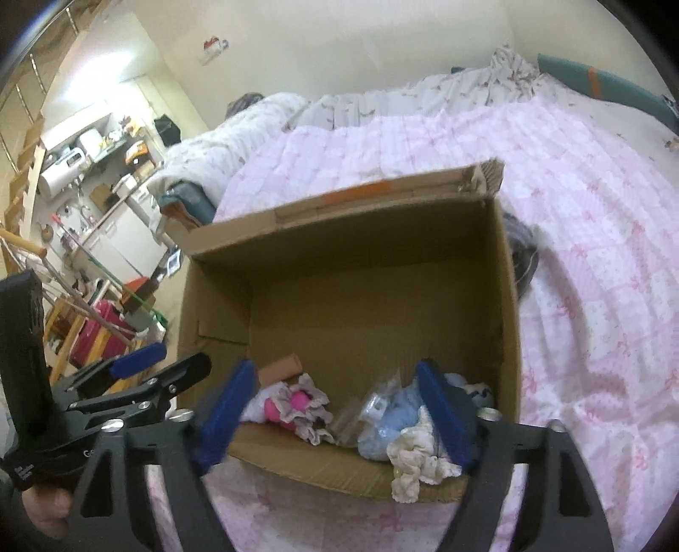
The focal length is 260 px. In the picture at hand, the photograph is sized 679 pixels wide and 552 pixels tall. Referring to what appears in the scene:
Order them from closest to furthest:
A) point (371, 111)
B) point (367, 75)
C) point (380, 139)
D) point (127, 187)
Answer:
point (380, 139) < point (371, 111) < point (367, 75) < point (127, 187)

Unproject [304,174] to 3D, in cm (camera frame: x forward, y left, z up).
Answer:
(62.5, 8.6, 31.0)

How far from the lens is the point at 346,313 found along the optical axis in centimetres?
27.0

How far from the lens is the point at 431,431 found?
0.444 ft

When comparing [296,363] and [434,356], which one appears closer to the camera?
[434,356]

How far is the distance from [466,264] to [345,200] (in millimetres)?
195

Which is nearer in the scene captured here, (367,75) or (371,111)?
(371,111)

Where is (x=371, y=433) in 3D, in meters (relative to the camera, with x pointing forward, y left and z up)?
(0.179, -0.026, -0.106)

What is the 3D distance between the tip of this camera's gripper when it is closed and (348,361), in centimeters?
12.9

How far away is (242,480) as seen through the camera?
0.218 meters

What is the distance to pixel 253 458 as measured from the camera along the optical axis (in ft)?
0.557

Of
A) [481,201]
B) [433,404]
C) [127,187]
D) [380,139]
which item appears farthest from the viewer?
[127,187]

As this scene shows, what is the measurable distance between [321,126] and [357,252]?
78.5 cm

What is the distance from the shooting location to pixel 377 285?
10.32 inches

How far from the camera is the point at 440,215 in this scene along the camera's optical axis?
161mm

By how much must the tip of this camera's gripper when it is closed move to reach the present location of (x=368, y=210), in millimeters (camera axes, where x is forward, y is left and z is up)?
(36, -19, 91)

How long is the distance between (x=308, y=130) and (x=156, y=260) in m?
2.423

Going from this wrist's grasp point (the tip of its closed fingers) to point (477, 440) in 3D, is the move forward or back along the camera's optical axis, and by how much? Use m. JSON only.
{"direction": "back", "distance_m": 0.067}

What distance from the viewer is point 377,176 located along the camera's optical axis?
474 millimetres

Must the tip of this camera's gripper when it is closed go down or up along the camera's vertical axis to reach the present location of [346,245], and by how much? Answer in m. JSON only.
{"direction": "up", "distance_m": 0.078}

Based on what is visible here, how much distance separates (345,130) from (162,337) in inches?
59.23

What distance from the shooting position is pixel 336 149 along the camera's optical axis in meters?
0.700

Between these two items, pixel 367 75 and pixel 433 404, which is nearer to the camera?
pixel 433 404

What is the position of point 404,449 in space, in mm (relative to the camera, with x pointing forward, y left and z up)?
(131, -39, -92)

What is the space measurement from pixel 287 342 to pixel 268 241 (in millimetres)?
127

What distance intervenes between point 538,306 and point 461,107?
84.3 cm

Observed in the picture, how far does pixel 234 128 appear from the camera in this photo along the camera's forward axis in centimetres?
73.3
